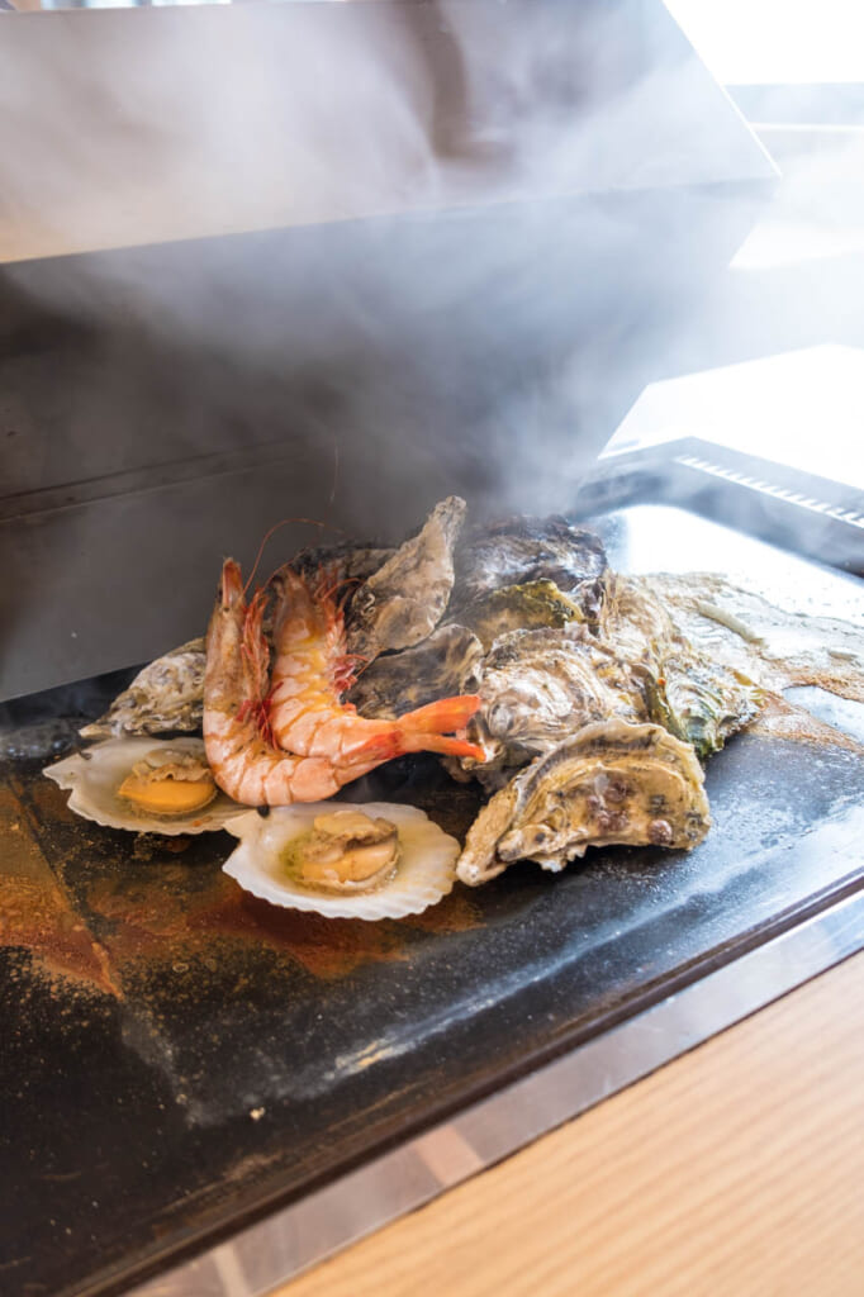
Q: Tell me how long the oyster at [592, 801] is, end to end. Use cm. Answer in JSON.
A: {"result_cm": 10.8}
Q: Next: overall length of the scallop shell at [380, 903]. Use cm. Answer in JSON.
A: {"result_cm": 9.9}
